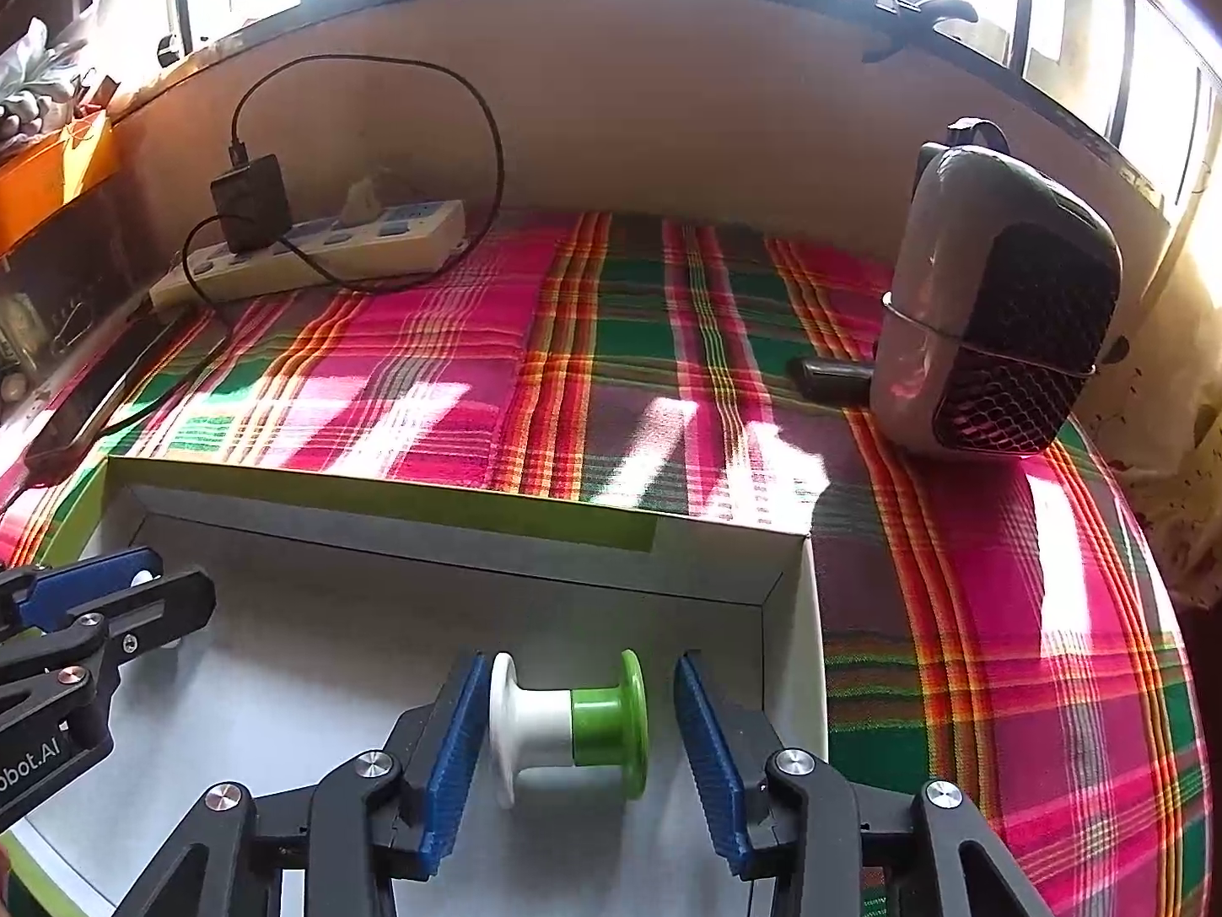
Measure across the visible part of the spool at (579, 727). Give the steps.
Actual size ≈ 3.1 cm
Opposite edges: (489, 730), (647, 726)
Size in pixels = sqrt((647 - 489)^2 + (730 - 726)^2) = 158 px
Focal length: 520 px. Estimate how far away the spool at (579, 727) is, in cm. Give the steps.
Depth = focal length * actual size / size in pixels = 520 * 3.1 / 158 = 10.2 cm
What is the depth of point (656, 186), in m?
0.324
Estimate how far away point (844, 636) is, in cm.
14.0
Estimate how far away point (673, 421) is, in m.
0.193
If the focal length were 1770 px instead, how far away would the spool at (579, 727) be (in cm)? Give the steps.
Depth = focal length * actual size / size in pixels = 1770 * 3.1 / 158 = 34.7 cm
